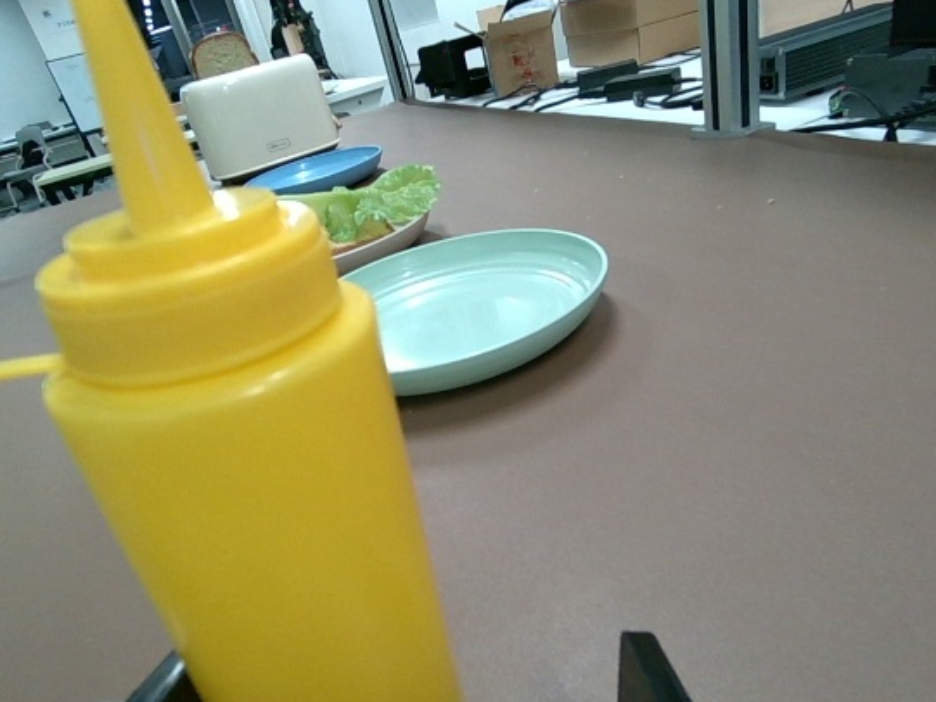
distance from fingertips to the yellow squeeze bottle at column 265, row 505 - 93 mm
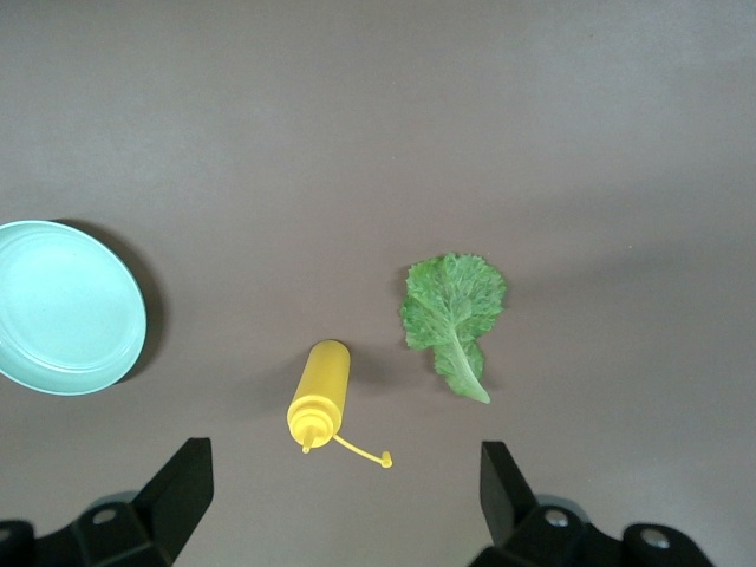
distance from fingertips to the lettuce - 345 mm
